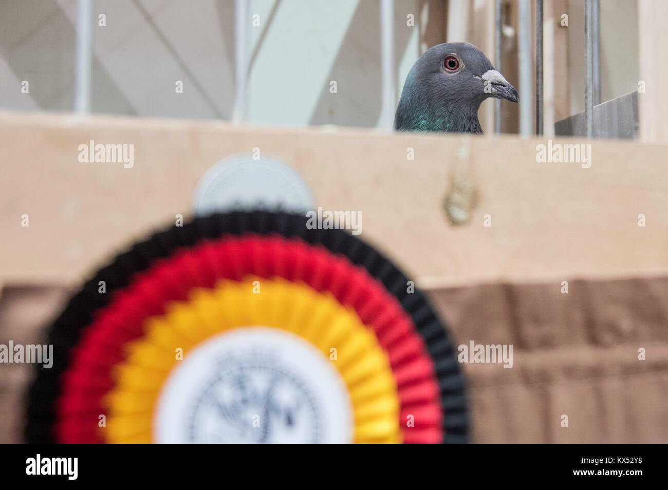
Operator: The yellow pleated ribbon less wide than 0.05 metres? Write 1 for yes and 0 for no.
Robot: 0
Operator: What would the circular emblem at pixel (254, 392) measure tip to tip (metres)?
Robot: 0.052 metres end to end.
